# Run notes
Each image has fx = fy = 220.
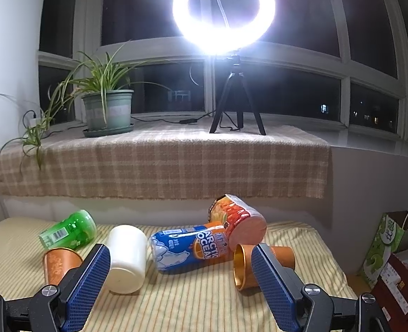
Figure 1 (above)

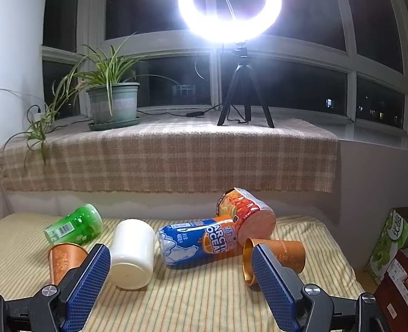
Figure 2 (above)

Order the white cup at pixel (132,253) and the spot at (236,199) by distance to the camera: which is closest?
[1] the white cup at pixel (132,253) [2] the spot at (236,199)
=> [1] the white cup at pixel (132,253)
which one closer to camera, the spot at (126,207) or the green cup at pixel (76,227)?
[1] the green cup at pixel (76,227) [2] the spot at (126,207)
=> [1] the green cup at pixel (76,227)
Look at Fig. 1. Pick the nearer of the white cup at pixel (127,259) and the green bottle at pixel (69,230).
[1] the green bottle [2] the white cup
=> [2] the white cup
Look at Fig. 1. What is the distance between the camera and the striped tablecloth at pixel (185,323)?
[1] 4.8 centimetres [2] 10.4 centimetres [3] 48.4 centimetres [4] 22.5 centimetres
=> [4] 22.5 centimetres
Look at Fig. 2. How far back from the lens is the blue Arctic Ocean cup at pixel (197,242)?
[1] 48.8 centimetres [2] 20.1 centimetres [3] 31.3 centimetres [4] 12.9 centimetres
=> [3] 31.3 centimetres
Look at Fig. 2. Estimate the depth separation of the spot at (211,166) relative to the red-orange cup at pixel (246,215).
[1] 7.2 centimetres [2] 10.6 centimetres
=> [2] 10.6 centimetres
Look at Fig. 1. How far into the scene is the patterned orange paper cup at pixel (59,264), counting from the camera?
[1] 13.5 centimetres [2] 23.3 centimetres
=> [2] 23.3 centimetres
